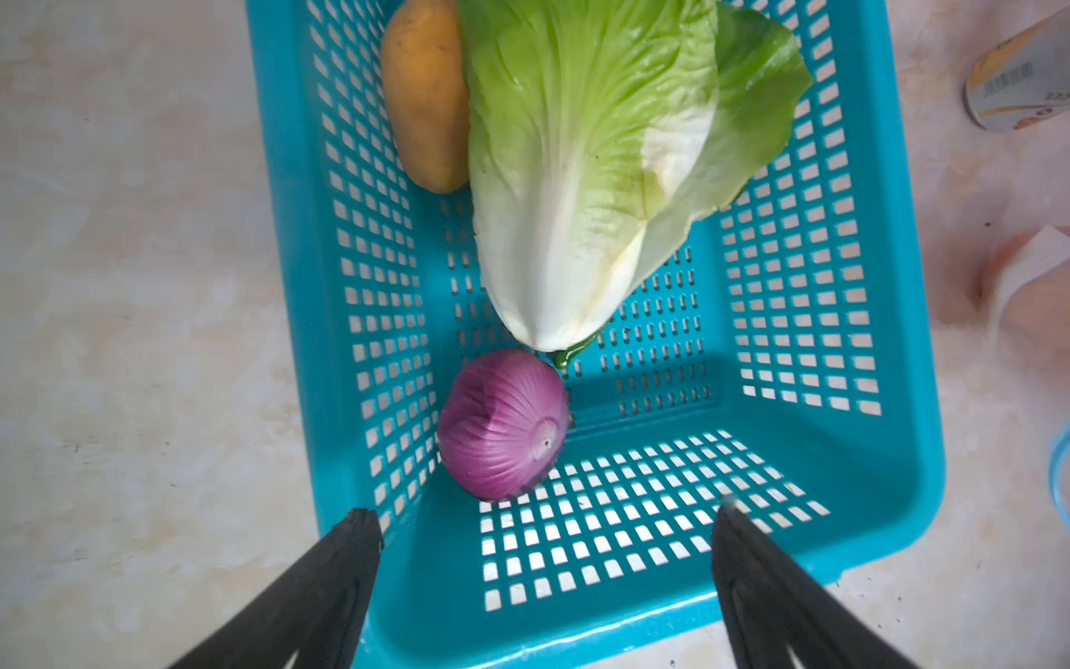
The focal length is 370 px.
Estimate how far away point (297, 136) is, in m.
0.131
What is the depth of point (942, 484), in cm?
17.1
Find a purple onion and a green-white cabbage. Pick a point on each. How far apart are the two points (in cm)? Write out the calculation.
Purple onion: at (504, 426), depth ≈ 18.0 cm
Green-white cabbage: at (584, 174), depth ≈ 15.5 cm
Difference across the image ≈ 11.0 cm
Depth difference = 18.0 - 15.5 = 2.5 cm
Distance = √(difference across the image² + depth difference²) = √(11.0² + 2.5²) = 11.3 cm
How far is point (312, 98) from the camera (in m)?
0.138
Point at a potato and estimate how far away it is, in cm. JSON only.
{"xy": [426, 92], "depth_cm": 18.2}
